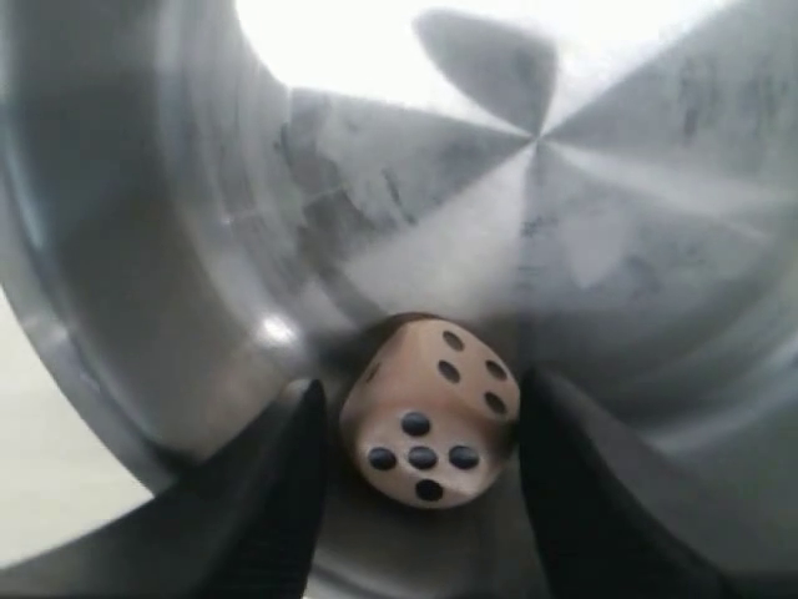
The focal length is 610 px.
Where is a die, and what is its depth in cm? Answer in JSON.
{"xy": [430, 408], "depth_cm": 11.3}
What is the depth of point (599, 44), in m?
0.118
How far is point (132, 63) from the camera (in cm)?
11.9
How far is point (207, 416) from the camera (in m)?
0.124
